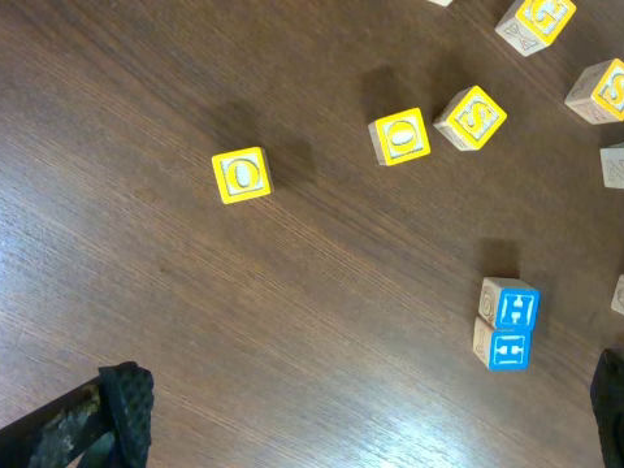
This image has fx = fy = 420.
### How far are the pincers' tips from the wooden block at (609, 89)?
~28.2 centimetres

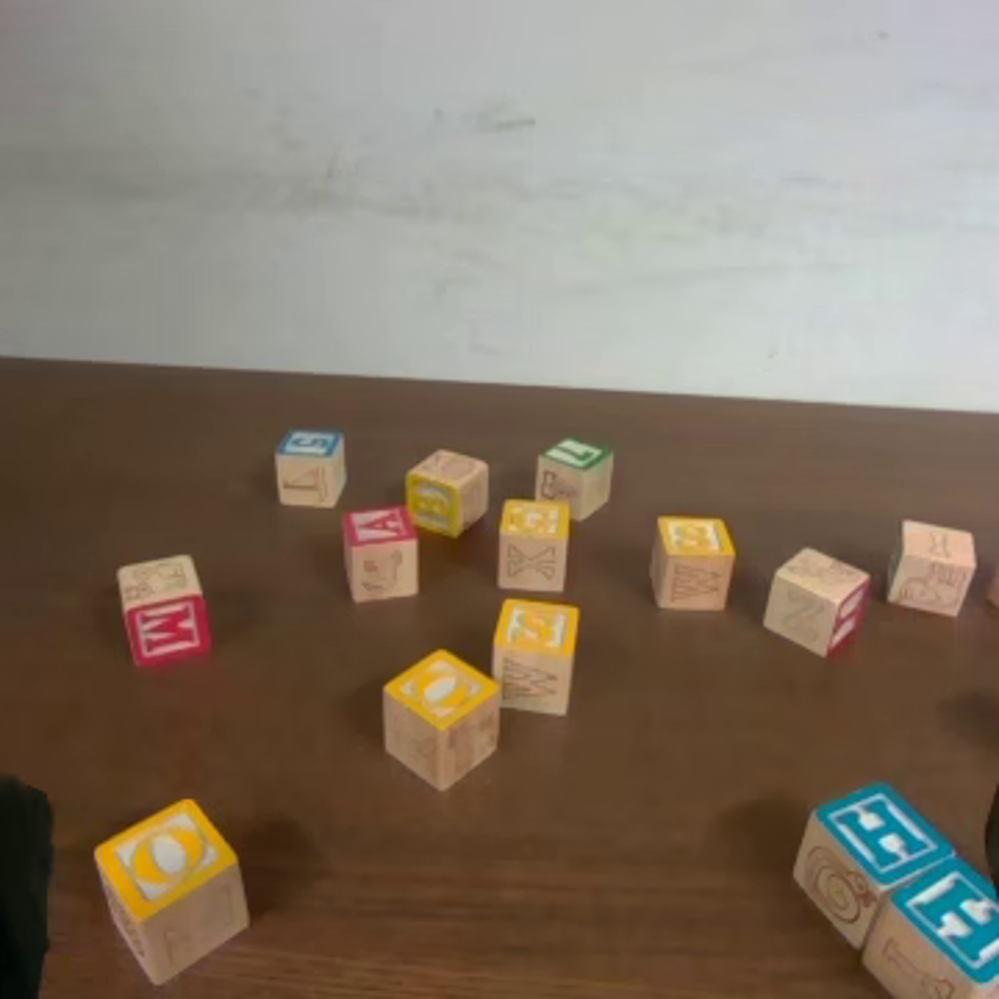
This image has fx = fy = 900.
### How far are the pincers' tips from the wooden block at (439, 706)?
~21.8 centimetres

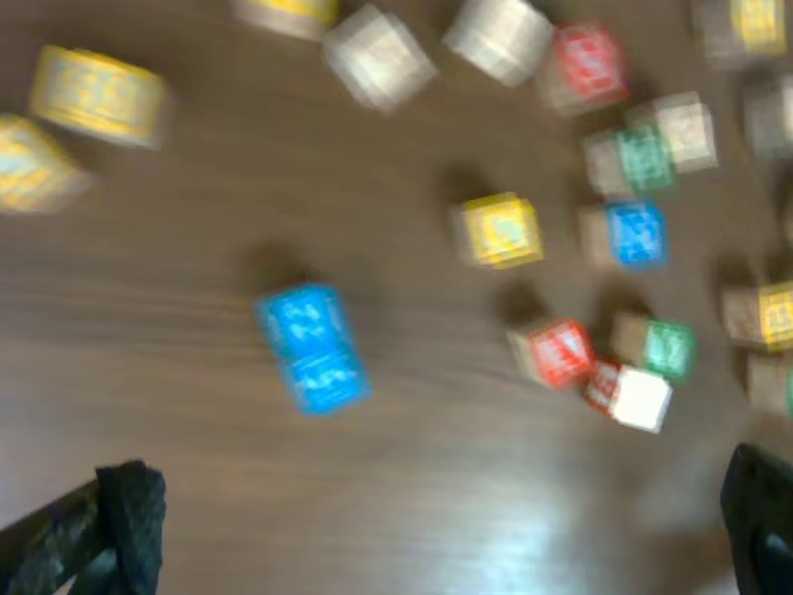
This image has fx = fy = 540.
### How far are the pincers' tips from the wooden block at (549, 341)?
~21.5 centimetres

